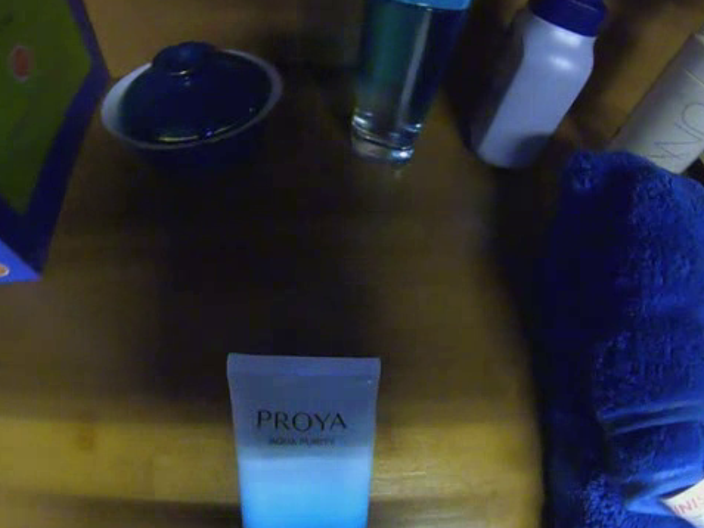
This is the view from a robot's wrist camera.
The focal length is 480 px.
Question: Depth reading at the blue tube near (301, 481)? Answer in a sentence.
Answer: In this image, the depth of the blue tube near (301, 481) is roughly 0.107 meters.

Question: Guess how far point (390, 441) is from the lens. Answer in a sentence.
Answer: In camera coordinates, point (390, 441) has a depth of 0.160 meters.

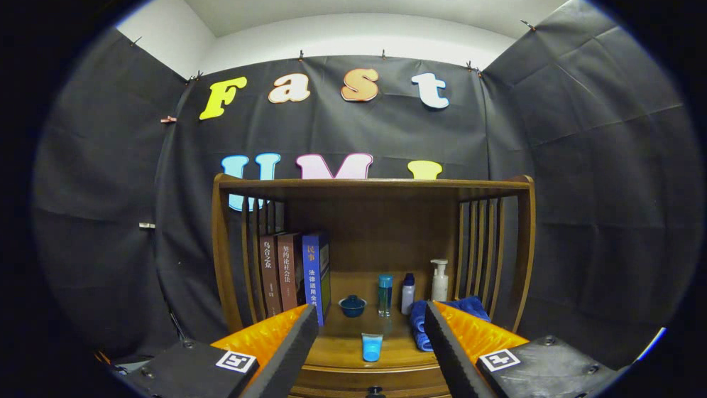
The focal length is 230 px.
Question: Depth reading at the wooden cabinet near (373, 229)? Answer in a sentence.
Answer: In this image, the depth of the wooden cabinet near (373, 229) is roughly 0.721 meters.

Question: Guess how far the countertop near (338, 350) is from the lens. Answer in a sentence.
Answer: In camera coordinates, the countertop near (338, 350) has a depth of 0.417 meters.

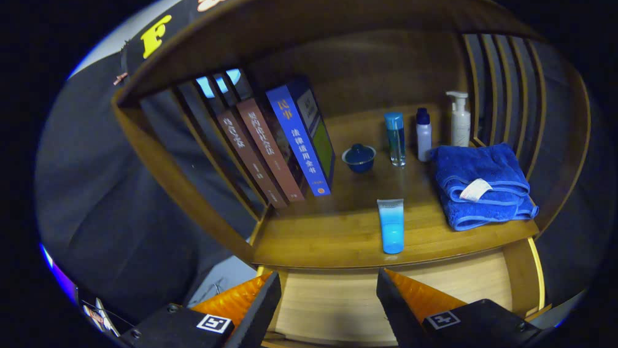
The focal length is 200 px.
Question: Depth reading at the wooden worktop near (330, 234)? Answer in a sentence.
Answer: In this image, the depth of the wooden worktop near (330, 234) is roughly 0.364 meters.

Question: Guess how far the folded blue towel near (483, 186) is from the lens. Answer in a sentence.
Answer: In camera coordinates, the folded blue towel near (483, 186) has a depth of 0.227 meters.

